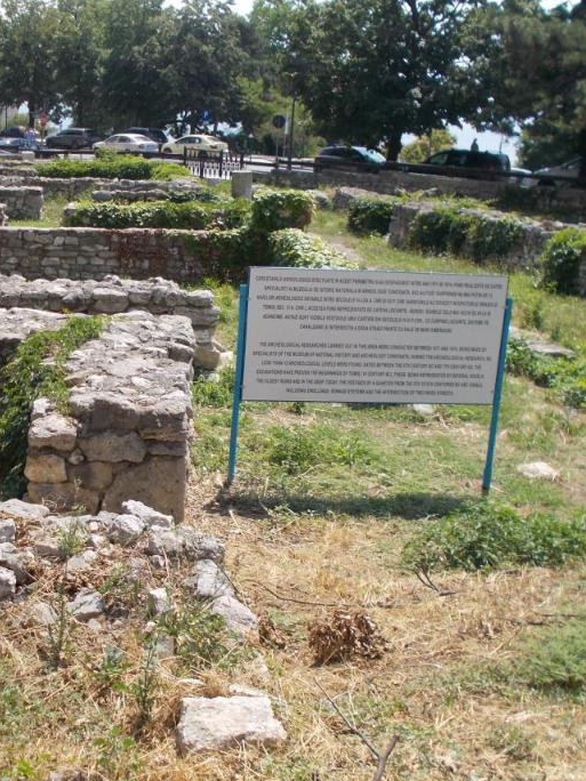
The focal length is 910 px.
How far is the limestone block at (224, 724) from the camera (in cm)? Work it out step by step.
Edge pixels: (175, 730), (280, 721)
Real size ≈ 36.2 cm
Apparent size = √((280 − 175)² + (730 − 721)²) = 105 px
Depth = focal length × real size / apparent size = 910 × 36.2 / 105 = 313.7 cm
